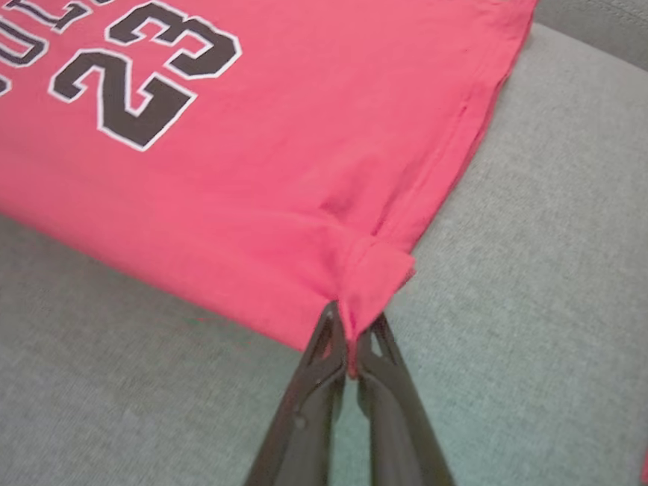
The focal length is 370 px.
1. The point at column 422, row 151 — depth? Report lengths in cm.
The distance from the camera to the point at column 422, row 151 is 19.1 cm.
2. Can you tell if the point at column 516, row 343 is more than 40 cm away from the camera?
no
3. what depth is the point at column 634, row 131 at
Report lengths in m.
The z-distance from the camera to the point at column 634, row 131 is 0.214 m.
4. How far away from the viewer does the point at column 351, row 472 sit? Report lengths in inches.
The distance between the lens and the point at column 351, row 472 is 5.3 in.
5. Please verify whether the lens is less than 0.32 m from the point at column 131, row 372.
yes
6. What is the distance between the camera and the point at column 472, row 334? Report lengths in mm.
The camera is separated from the point at column 472, row 334 by 155 mm.
